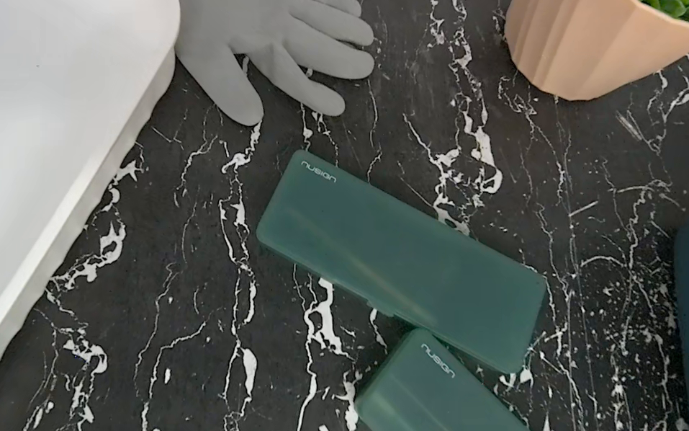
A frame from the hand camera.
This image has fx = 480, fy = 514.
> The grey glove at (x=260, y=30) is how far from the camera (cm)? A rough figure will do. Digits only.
35
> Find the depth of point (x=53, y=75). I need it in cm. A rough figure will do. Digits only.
34
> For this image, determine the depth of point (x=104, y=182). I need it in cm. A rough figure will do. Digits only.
30
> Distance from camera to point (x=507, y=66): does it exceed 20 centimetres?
Yes
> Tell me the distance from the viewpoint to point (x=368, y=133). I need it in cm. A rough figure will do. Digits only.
38
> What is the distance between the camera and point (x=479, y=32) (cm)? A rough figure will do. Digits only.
42
